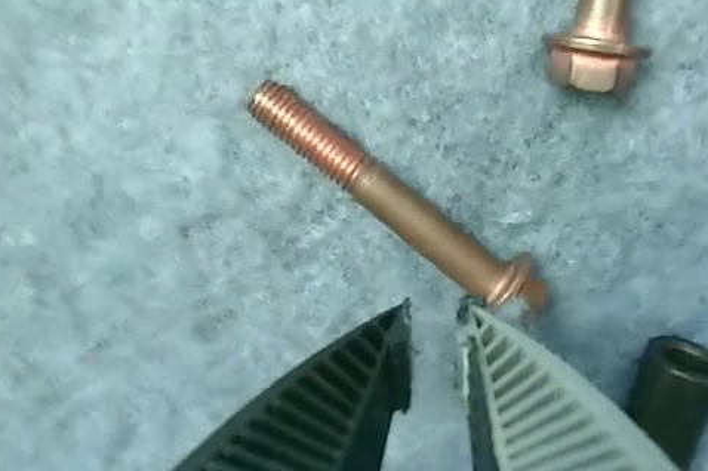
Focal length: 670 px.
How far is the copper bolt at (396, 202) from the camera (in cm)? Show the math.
True span ≈ 7.6 cm
Edges: (250, 99), (544, 307)
Span in pixels = √((544 − 250)² + (307 − 99)²) = 360 px
Distance = focal length × true span / span in pixels = 670 × 7.6 / 360 = 14.1 cm
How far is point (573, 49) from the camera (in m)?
0.123
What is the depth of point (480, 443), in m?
0.099
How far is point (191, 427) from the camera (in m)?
0.176
